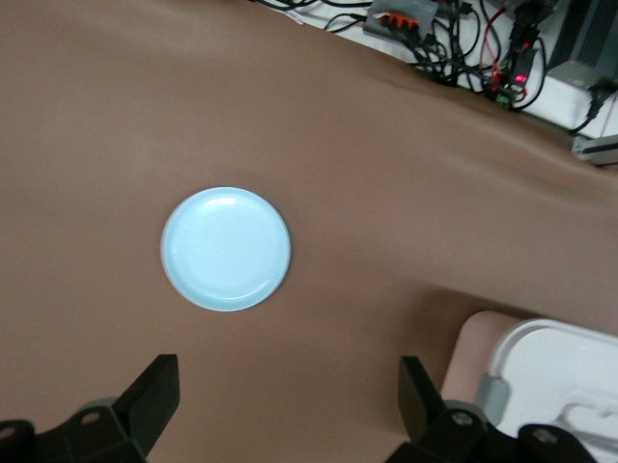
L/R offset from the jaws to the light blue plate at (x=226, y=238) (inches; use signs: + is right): -4.7
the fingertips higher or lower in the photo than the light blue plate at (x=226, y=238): lower
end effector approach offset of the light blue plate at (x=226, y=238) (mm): 404
